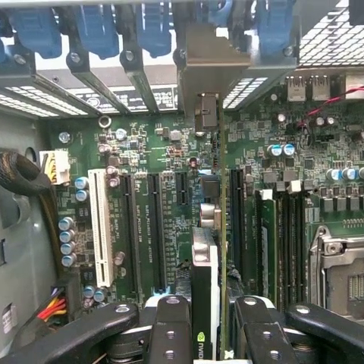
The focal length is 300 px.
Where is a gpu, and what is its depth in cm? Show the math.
Position in the image: (205, 280)
Opposite edges: (191, 293), (219, 293)
Apparent size = 219 − 191 = 28 px
Actual size ≈ 1.1 cm
Depth = focal length × actual size ÷ apparent size = 300 × 1.1 ÷ 28 = 11.8 cm
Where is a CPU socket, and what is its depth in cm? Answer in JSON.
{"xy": [355, 280], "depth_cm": 23.6}
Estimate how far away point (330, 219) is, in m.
0.233
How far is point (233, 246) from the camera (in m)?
0.230
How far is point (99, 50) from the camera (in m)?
0.104
